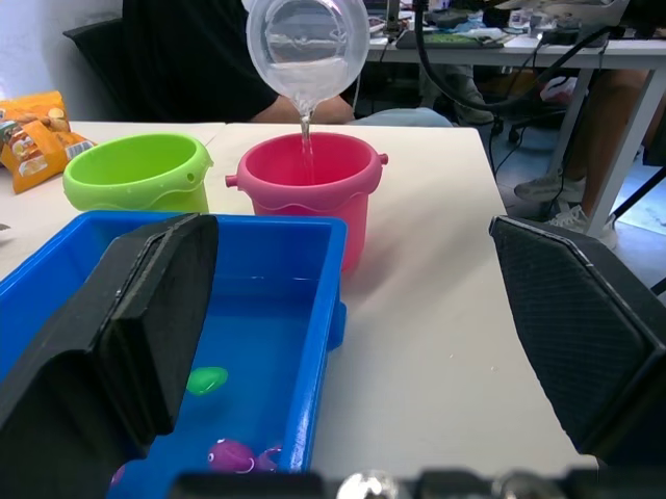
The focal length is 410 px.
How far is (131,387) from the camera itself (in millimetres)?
60

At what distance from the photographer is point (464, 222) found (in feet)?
1.312

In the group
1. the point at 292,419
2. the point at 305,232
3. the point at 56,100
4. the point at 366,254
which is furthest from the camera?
the point at 56,100

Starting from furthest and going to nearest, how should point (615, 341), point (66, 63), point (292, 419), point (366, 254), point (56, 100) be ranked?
point (66, 63) > point (56, 100) > point (366, 254) > point (292, 419) > point (615, 341)

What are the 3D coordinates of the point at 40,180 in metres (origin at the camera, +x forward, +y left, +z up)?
(0.514, 0.370, 0.088)

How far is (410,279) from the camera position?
1.109ft

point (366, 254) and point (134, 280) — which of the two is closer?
point (134, 280)

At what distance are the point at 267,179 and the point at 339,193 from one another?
0.288 feet

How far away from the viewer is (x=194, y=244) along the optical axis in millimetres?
78

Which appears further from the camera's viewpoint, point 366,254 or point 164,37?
point 164,37

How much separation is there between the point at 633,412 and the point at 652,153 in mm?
1434

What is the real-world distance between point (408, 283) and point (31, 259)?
0.264 metres

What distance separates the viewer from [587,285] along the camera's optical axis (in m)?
0.066

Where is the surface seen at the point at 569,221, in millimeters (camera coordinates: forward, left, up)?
(1379, -817, 93)

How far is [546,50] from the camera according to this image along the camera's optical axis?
38.39 inches

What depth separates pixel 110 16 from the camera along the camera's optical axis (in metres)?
0.889

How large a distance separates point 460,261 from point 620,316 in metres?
0.304

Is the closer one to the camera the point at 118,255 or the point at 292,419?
the point at 118,255

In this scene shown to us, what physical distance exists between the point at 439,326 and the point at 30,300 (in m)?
0.268

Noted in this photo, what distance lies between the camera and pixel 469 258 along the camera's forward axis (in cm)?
35.9

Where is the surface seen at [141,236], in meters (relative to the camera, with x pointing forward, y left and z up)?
(0.073, 0.034, 0.002)

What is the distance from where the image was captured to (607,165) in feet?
3.967
